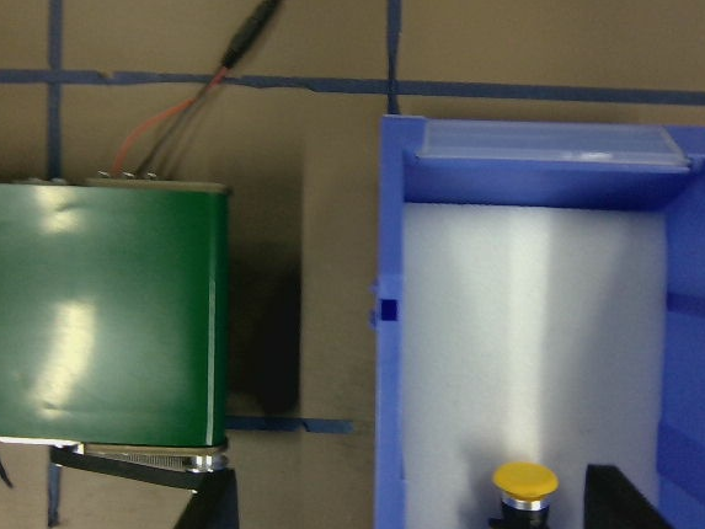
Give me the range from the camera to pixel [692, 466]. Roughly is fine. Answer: 33 cm
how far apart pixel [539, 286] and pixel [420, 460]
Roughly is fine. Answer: 14 cm
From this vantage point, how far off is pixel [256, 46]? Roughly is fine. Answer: 40 cm
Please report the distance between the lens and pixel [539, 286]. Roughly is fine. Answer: 37 cm
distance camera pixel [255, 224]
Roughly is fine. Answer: 41 cm
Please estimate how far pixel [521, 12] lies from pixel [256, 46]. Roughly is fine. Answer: 18 cm
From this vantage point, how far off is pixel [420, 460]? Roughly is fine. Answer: 37 cm
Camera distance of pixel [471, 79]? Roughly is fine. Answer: 40 cm
